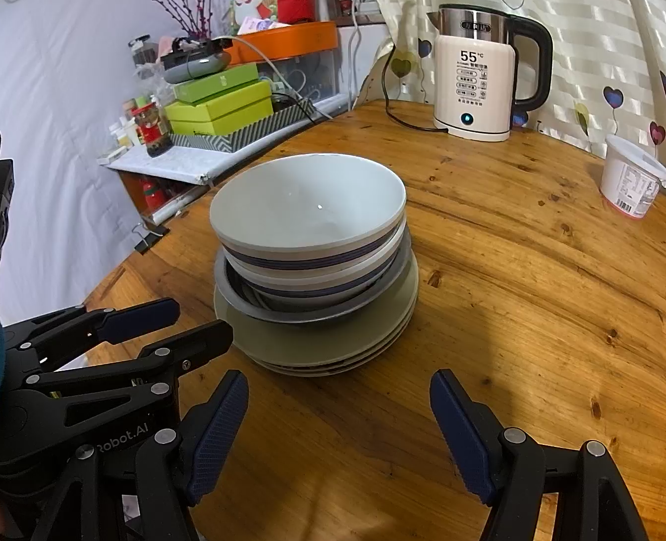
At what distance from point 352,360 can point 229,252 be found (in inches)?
3.65

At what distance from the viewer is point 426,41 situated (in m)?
0.48

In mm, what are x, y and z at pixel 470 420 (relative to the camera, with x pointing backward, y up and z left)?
(-76, -44, -41)

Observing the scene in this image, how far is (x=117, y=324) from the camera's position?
144mm

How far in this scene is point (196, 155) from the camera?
21.61 inches

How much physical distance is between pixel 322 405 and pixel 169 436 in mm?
128

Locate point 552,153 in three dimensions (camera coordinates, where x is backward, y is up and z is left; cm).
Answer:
(-40.5, 21.5, -38.2)

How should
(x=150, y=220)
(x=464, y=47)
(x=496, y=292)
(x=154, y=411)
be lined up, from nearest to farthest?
1. (x=154, y=411)
2. (x=496, y=292)
3. (x=464, y=47)
4. (x=150, y=220)

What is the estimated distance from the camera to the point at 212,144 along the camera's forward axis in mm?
535

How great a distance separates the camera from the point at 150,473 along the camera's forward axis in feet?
0.17

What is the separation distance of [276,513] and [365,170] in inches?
8.72

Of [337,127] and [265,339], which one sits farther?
[337,127]

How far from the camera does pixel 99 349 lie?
0.24m

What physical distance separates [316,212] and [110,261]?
3.740 feet

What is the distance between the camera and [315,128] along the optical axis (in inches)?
20.88

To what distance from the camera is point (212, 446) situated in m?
0.07

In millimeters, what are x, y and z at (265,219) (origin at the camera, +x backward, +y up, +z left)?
(-183, 32, 41)

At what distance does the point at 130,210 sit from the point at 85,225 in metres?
0.19

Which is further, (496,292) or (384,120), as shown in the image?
(384,120)

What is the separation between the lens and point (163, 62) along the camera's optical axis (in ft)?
1.51

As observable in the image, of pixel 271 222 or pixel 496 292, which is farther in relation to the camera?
pixel 496 292

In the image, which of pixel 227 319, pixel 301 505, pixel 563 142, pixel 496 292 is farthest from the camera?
pixel 563 142

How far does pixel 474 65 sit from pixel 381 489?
1.719 ft
